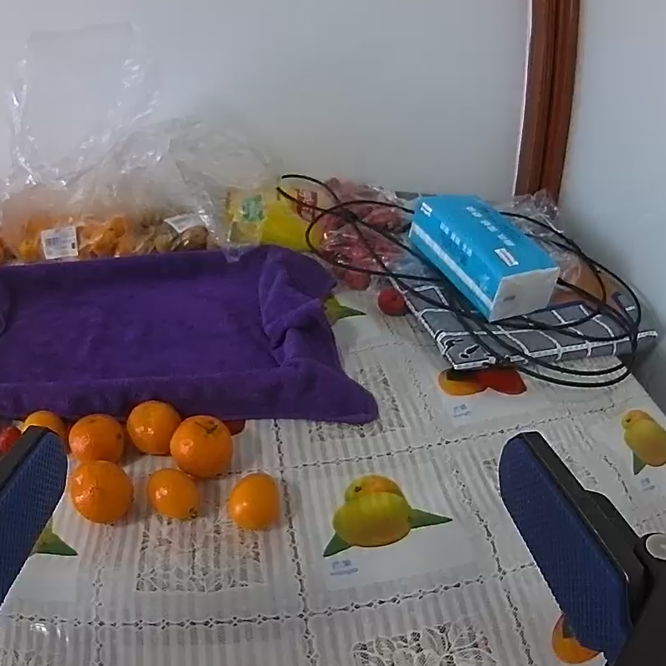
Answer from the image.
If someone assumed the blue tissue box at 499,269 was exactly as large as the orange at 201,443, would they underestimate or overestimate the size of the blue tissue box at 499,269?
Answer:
underestimate
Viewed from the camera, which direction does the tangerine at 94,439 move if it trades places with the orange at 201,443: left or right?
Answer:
right
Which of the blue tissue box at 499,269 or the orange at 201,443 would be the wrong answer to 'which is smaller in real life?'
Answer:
the blue tissue box
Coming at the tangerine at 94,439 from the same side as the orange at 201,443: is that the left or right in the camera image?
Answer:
right
